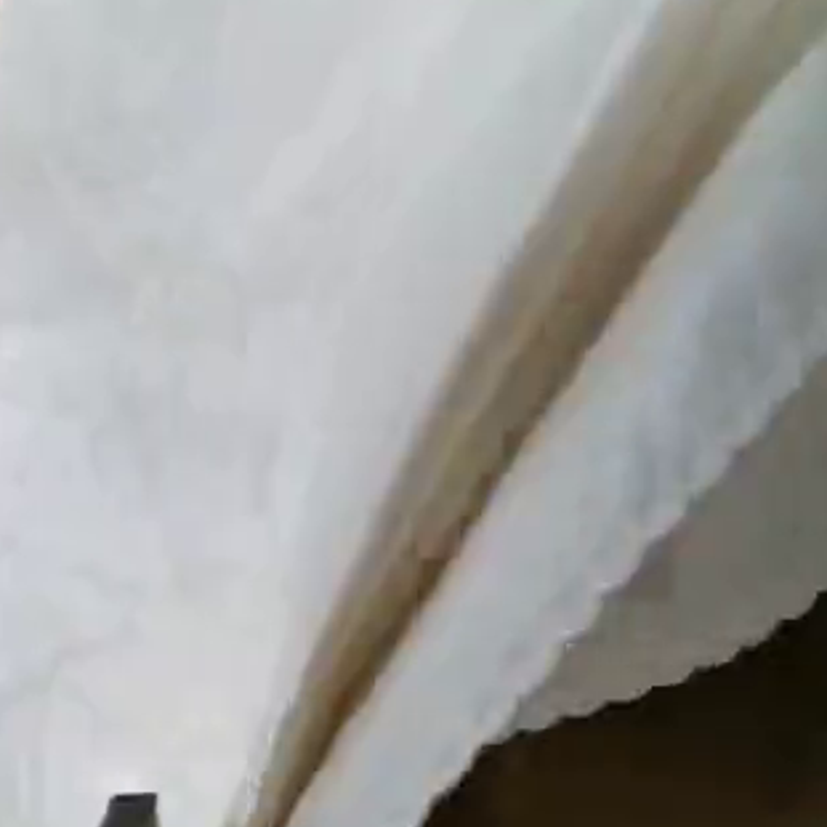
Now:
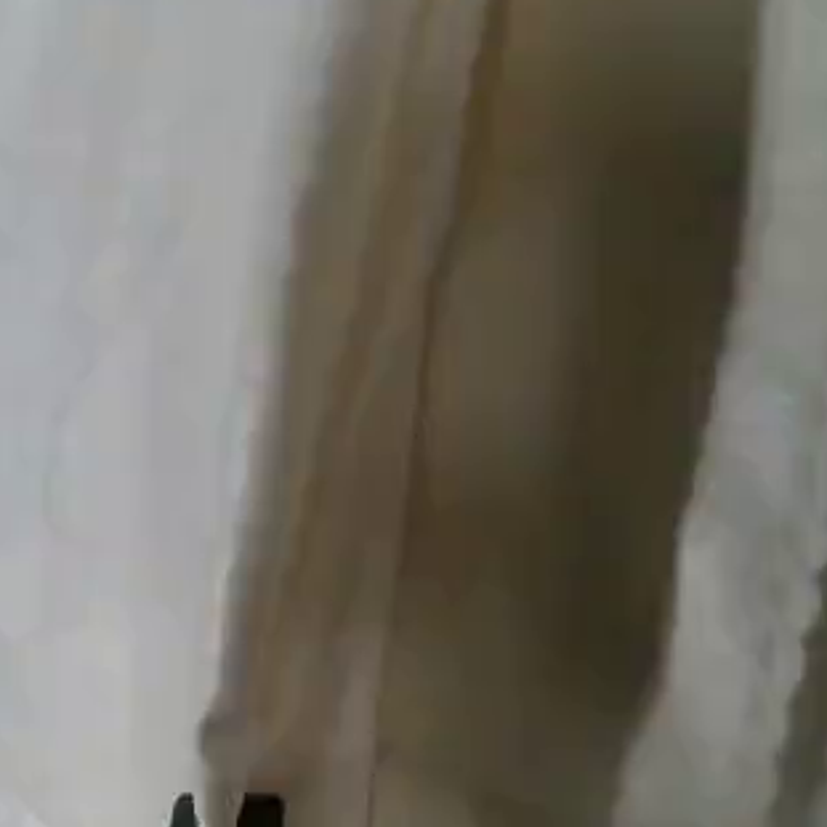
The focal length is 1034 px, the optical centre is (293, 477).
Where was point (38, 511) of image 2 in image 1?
[260, 554]
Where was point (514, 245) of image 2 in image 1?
hidden
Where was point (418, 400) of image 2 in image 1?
hidden
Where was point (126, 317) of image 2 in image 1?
[385, 400]
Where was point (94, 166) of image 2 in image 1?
[372, 267]
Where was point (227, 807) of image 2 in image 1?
on the gripper
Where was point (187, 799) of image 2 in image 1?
on the gripper
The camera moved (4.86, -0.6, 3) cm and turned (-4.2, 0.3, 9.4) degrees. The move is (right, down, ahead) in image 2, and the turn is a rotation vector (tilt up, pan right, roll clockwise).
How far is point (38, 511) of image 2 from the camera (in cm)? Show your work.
In image 1: (260, 554)
Lens distortion: small
With the camera's turn undone = (260, 554) rotated by (4.2, -0.3, -9.4) degrees = (261, 483)
Parallax in x = 261 - 38 = 223 px
Pixels from centre = 261 - 293 = -32 px
Depth = (focal length * move right - pixels from centre * move ahead) / parallax = (1034 * 4.86 - (-32) * 3) / 223 = (5025.24 - (-96)) / 223 = 5121.24 / 223 = 23.0 cm
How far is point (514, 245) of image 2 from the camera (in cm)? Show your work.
In image 1: hidden, so can't triangulate
Estimated depth ≈ 14.5 cm
